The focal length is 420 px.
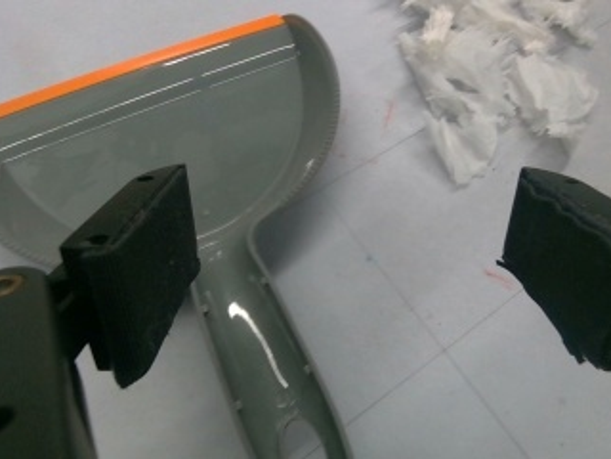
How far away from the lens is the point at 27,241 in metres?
0.19

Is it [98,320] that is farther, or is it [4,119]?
[4,119]

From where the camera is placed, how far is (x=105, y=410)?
160mm

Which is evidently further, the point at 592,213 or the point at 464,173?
the point at 464,173

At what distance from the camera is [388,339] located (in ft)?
0.54

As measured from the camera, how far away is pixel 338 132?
0.21 m

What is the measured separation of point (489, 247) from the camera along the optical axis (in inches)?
7.11

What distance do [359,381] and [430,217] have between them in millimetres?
80

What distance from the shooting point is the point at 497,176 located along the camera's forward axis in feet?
0.65

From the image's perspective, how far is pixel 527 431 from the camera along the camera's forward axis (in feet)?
0.49

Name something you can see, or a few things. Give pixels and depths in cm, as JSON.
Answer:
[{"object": "handle", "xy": [254, 352], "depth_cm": 15.6}]

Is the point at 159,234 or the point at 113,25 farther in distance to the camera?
the point at 113,25

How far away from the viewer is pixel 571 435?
0.15 m

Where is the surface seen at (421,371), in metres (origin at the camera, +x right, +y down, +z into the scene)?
(0.045, 0.056, 0.159)

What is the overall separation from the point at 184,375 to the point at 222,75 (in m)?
0.15

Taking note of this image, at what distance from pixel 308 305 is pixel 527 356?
9.0 centimetres

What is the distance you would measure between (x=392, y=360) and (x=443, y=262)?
48 millimetres

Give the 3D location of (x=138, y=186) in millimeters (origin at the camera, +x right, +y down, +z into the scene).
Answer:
(-36, -9, 92)
